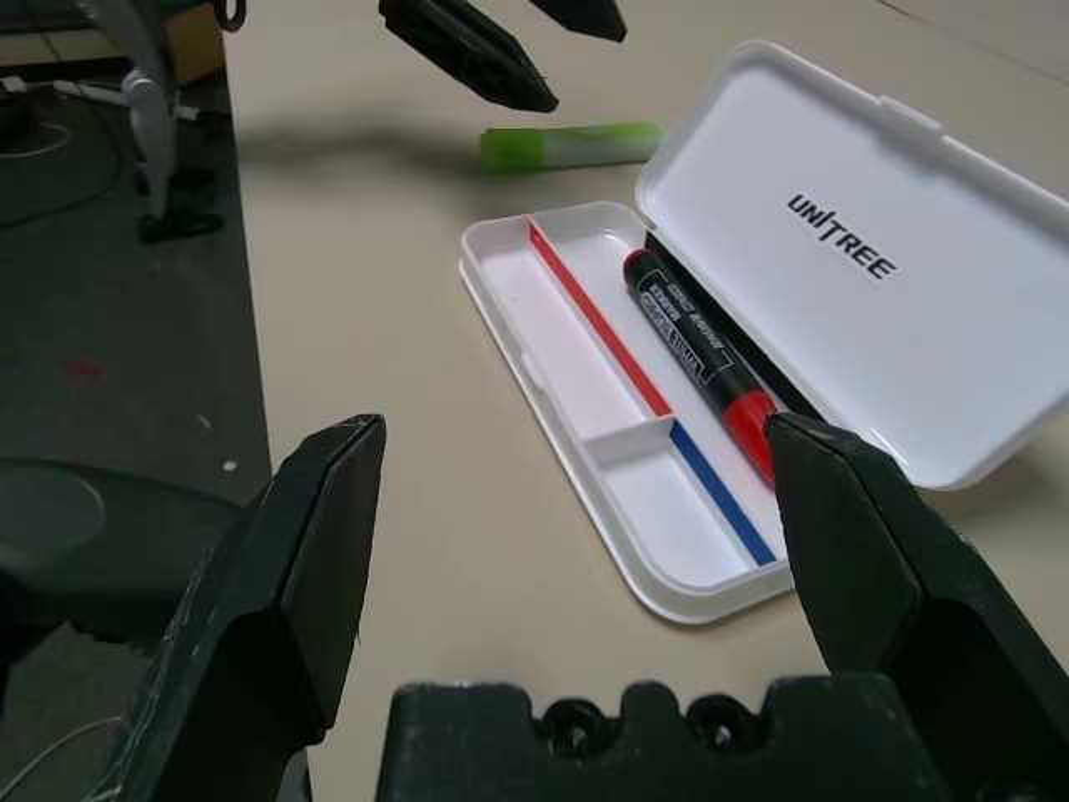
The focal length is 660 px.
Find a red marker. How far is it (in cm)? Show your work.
Position in the image: (704, 360)
Opposite edges: (691, 380), (732, 351)
Span in pixels = sqrt((732 - 691)^2 + (380 - 351)^2) = 50 px
True span: about 1.8 cm
Depth = focal length * true span / span in pixels = 660 * 1.8 / 50 = 23.8 cm
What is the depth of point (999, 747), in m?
0.068
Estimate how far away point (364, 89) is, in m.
0.436
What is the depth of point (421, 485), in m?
0.213
